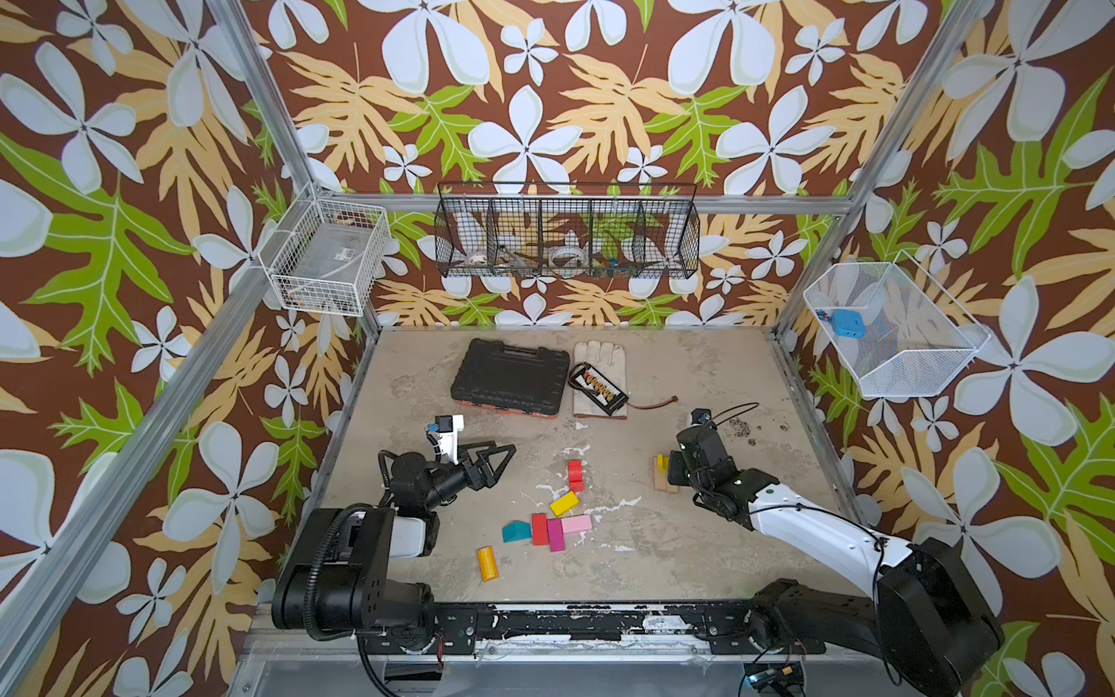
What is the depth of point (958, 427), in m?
0.703
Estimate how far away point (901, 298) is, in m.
0.828
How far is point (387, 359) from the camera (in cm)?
117.9
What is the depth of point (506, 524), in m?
0.872
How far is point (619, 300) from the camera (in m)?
1.183
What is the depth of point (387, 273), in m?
1.123
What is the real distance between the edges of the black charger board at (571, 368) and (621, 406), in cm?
16.0
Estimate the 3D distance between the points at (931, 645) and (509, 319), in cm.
106.4
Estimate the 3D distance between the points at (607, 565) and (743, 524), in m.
0.315
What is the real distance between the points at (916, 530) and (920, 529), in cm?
0.7
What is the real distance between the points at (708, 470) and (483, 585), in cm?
47.4
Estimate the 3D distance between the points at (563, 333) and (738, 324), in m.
0.525
